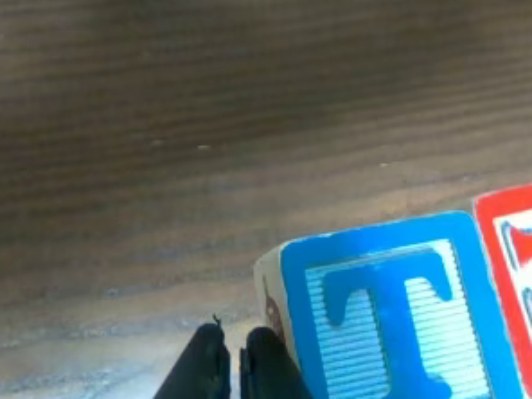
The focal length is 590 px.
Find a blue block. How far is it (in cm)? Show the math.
Location: (407, 365)
Edge pixels: (299, 358), (500, 312)
Apparent size = sqrt((500 - 299)^2 + (358 - 312)^2) = 206 px
True size ≈ 2.9 cm
Distance = focal length * true size / apparent size = 590 * 2.9 / 206 = 8.3 cm
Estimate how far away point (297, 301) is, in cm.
7.9
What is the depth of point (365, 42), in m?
0.191
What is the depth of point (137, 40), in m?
0.170
